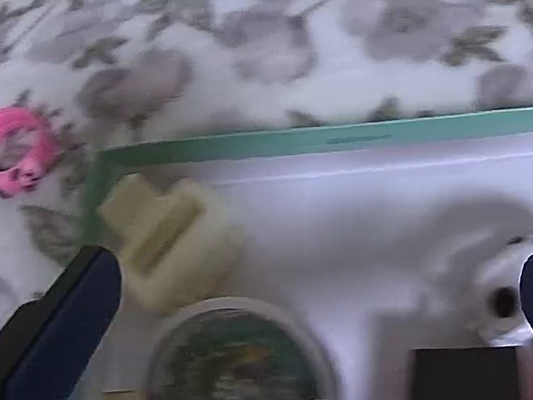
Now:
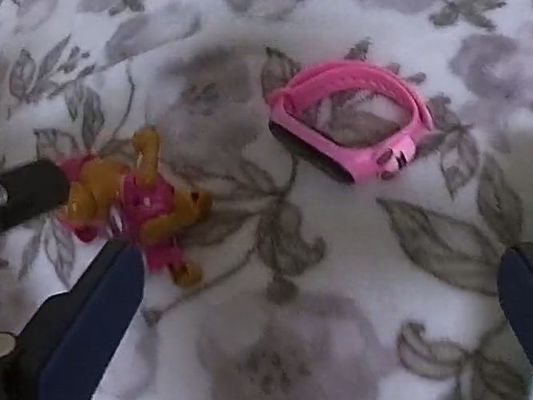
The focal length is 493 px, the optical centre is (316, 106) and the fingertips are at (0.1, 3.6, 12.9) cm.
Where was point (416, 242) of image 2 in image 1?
[41, 234]
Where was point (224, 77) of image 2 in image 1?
out of view
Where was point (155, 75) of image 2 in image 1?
out of view
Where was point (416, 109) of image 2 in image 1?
[40, 138]
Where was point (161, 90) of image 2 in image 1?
out of view
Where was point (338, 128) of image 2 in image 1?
[7, 157]
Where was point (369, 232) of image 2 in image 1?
[18, 231]
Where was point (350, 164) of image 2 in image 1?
out of view
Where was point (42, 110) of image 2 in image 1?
out of view
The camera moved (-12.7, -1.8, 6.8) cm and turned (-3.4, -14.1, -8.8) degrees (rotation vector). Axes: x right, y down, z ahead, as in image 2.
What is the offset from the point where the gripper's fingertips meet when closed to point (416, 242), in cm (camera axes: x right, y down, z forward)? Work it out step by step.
In image 1: (41, 234)
Lens distortion: too large to triangulate
Estimated depth ≈ 17.8 cm
Right of the camera ≈ 3.7 cm
Down from the camera ≈ 5.1 cm
Offset = (right, down, depth) - fingertips = (3.7, 5.1, 17.8) - (0.1, 3.6, 12.9) = (3.6, 1.5, 4.9) cm
If I closed now, would that point be between the fingertips? no
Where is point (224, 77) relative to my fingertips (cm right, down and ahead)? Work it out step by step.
In image 1: out of view, so can't triangulate
Estimated depth ≈ 24.6 cm
Right of the camera = (x - centre x) · depth / focal length = (224 - 316) · 24.6 / 493 = -4.6 cm
Down from the camera = (y - centre y) · depth / focal length = (77 - 106) · 24.6 / 493 = -1.4 cm
Offset = (right, down, depth) - fingertips = (-4.6, -1.4, 24.6) - (0.1, 3.6, 12.9) = (-4.7, -5.0, 11.7) cm
If I closed now, would that point be between the fingertips? no
